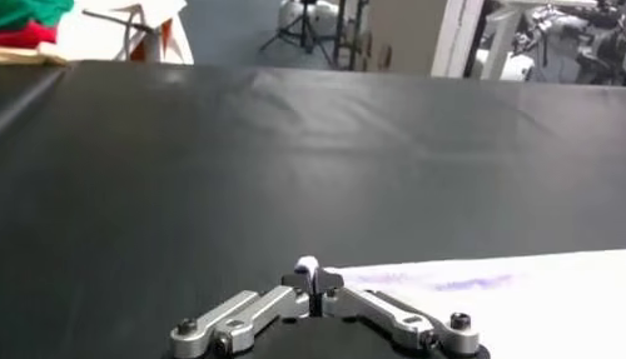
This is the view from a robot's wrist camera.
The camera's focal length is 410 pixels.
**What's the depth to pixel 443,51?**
125.9 centimeters

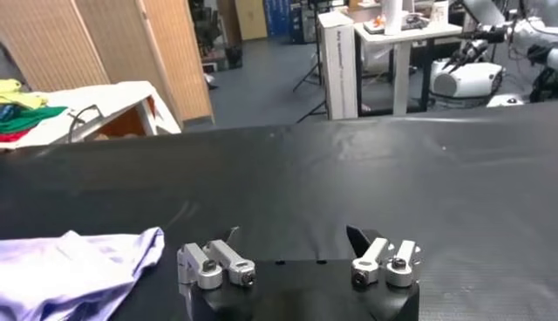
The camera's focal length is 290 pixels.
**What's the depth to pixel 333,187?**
38.3 centimeters

